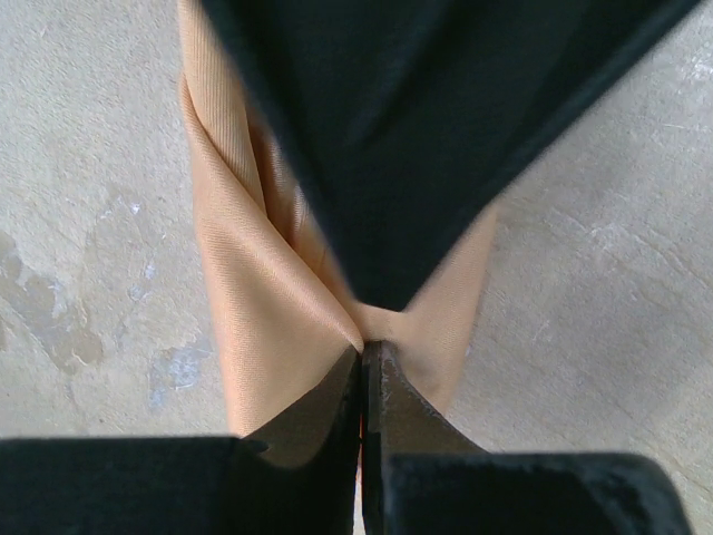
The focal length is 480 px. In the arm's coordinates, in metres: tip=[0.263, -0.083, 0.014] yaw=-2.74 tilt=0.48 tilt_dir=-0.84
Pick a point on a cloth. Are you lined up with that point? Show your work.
Cloth: pixel (289, 317)
Spot straight below the gripper: (376, 340)
Gap right in the picture ~ -0.022 m
Gap up in the picture ~ 0.015 m
Picture right, in the arm's axes = (cos(yaw), sin(yaw)) = (cos(-2.74), sin(-2.74)) = (-0.920, -0.391)
Picture up, in the arm's axes = (-sin(yaw), cos(yaw)) = (0.391, -0.920)
Move = gap right * picture right + gap up * picture up = -0.022 * (-0.920, -0.391) + 0.015 * (0.391, -0.920) = (0.026, -0.005) m
New position = tip + move = (0.263, -0.083) + (0.026, -0.005) = (0.289, -0.088) m
Length of the move = sqrt(0.026**2 + (-0.005)**2) = 0.026 m
Lined up (within 0.02 m)? 0.026 >= 0.02, so no
